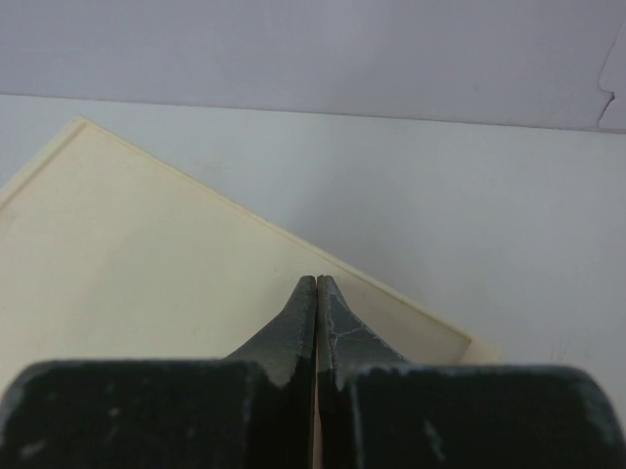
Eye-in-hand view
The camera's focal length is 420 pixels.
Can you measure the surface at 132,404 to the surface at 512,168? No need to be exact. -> I get 46 cm.
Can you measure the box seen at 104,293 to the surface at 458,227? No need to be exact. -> I get 33 cm.
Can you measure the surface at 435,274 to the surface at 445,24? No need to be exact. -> I get 23 cm.
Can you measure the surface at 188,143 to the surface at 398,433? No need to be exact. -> I get 54 cm.
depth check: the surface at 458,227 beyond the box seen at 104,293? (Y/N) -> Y.
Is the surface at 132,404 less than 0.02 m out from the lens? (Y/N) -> N.
